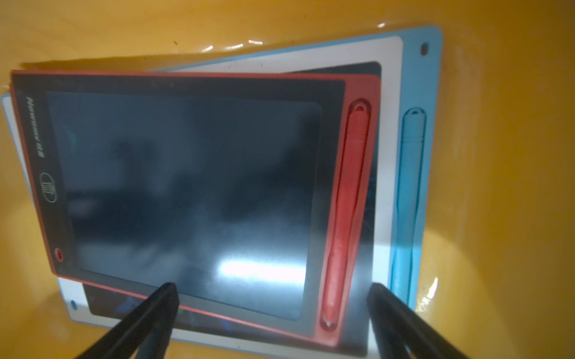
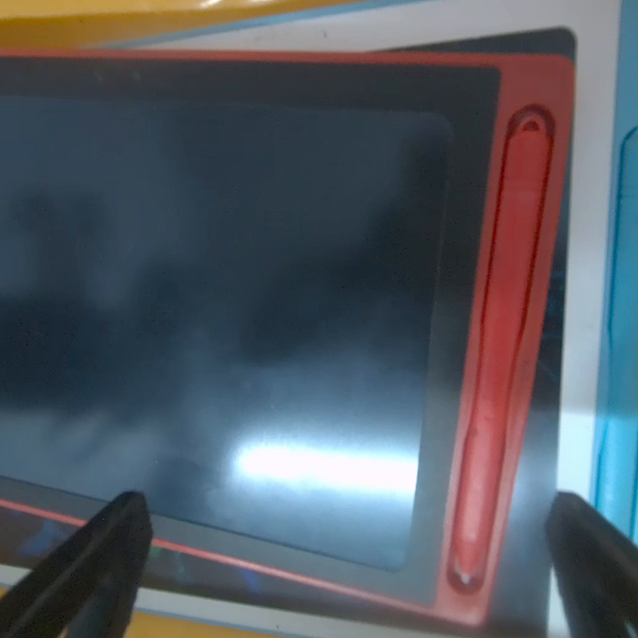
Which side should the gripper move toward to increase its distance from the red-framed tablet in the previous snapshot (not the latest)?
Right.

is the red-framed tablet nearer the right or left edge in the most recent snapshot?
Left.

